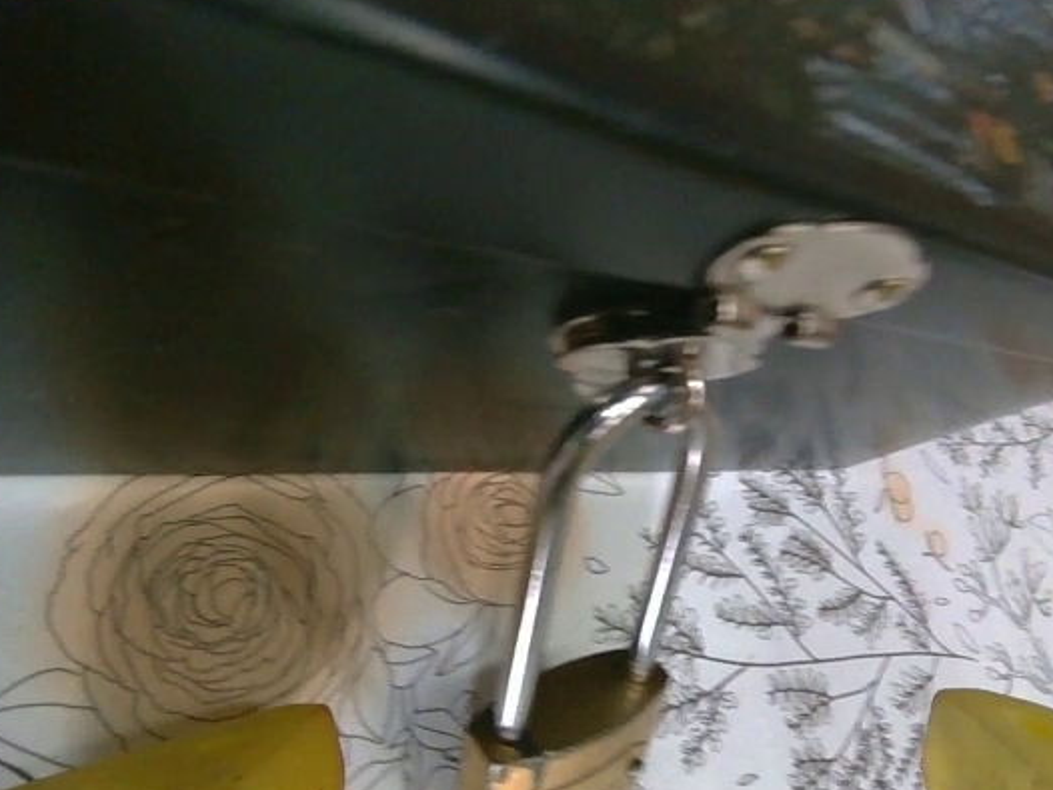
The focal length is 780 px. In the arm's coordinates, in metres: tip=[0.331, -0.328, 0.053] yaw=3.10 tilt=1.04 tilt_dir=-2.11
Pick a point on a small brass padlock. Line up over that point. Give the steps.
Small brass padlock: at (555, 755)
Going straight down, the gripper lands at: (592, 739)
Error right in the image ~ -0.006 m
Error up in the image ~ -0.002 m
Image right, in the arm's axes = (cos(yaw), sin(yaw)) = (cos(3.10), sin(3.10)) = (-0.999, 0.042)
Image up, in the arm's axes = (-sin(yaw), cos(yaw)) = (-0.042, -0.999)
Move = error right * image right + error up * image up = -0.006 * (-0.999, 0.042) + (-0.002) * (-0.042, -0.999) = (0.006, 0.002) m
New position = tip + move = (0.331, -0.328) + (0.006, 0.002) = (0.337, -0.326) m
Length of the move = sqrt(0.006**2 + 0.002**2) = 0.006 m
Lined up before the move (within 0.02 m)? 0.006 < 0.02, so yes
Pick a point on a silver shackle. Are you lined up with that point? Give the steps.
Silver shackle: at (657, 395)
Going straight down, the gripper lands at: (592, 739)
Error right in the image ~ -0.016 m (as if seen from straight overhead; perspective puts the point's pixel right of the landing spot)
Error up in the image ~ 0.030 m
Image right, in the arm's axes = (cos(yaw), sin(yaw)) = (cos(3.10), sin(3.10)) = (-0.999, 0.042)
Image up, in the arm's axes = (-sin(yaw), cos(yaw)) = (-0.042, -0.999)
Move = error right * image right + error up * image up = -0.016 * (-0.999, 0.042) + 0.030 * (-0.042, -0.999) = (0.015, -0.031) m
New position = tip + move = (0.331, -0.328) + (0.015, -0.031) = (0.346, -0.359) m
Length of the move = sqrt(0.015**2 + (-0.031)**2) = 0.034 m
Lined up (within 0.02 m)? 0.034 >= 0.02, so no
